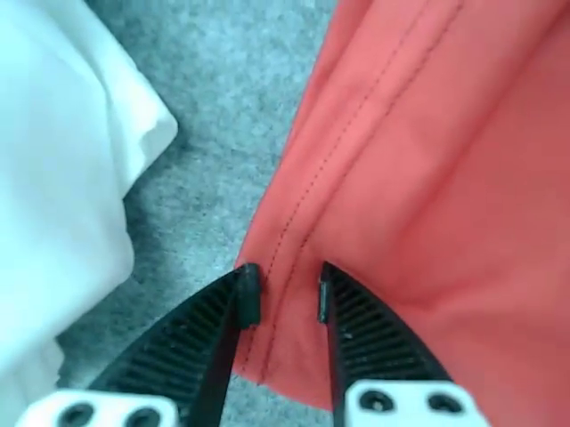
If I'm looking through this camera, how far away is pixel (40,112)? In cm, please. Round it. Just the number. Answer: 8
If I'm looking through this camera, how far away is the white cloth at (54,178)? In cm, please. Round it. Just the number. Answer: 8
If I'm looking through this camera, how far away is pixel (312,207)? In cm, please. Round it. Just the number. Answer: 11
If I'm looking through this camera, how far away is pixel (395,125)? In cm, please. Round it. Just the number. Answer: 11
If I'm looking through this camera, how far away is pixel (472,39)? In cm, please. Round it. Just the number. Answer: 10
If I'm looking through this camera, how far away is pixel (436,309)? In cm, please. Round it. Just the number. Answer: 12
